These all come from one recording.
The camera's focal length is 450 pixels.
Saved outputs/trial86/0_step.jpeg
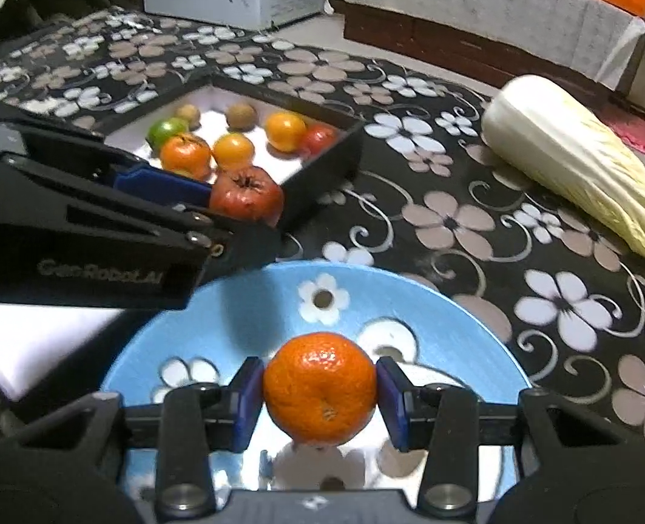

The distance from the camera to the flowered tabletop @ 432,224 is 32.6 cm.
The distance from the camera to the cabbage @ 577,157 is 32.0 cm.
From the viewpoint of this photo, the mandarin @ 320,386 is 13.2 cm away.
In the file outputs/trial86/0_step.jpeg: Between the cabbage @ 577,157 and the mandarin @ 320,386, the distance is 30.8 cm.
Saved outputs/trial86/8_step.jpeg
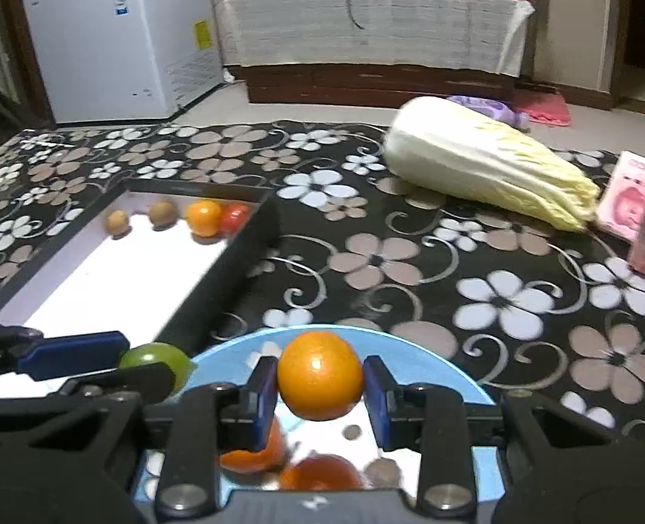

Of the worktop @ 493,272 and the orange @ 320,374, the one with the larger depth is the worktop.
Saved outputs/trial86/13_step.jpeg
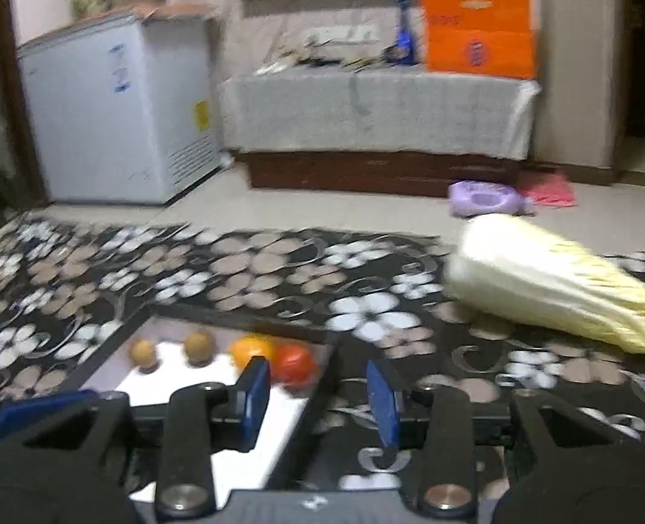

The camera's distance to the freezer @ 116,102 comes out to 169.4 cm.
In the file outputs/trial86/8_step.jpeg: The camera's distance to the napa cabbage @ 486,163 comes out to 36.3 cm.
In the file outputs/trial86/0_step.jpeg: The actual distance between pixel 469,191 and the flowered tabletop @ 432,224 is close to 6.1 cm.
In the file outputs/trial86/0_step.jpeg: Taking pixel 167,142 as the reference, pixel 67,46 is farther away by 25.4 cm.
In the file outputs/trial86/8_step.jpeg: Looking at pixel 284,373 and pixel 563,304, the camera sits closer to pixel 284,373.
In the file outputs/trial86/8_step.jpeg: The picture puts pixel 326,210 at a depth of 41.5 cm.
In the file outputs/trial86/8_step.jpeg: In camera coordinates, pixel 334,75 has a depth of 175.8 cm.
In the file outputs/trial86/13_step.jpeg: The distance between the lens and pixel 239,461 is 26.9 cm.
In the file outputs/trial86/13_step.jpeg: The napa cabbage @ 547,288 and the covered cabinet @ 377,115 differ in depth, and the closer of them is the napa cabbage.
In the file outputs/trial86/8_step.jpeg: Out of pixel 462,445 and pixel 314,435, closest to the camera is pixel 462,445.
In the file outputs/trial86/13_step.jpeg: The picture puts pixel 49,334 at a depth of 40.1 cm.
